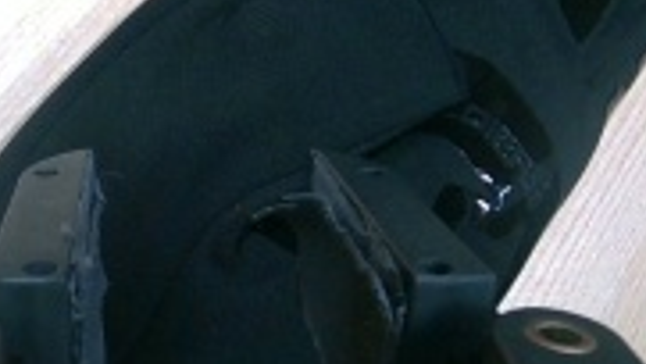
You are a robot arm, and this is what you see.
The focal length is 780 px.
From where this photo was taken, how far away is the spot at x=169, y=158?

148 mm.

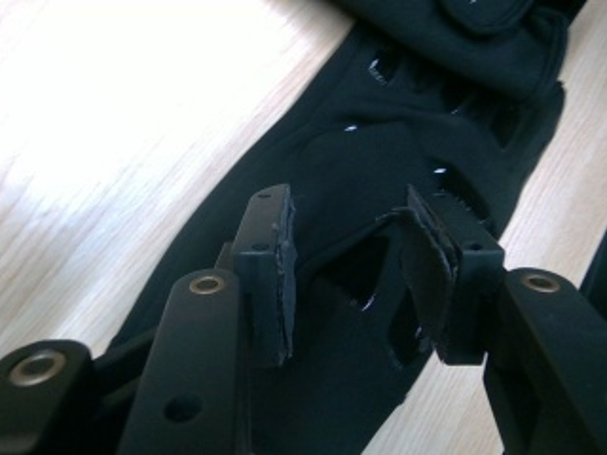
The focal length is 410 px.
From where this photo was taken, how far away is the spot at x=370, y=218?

145 mm.

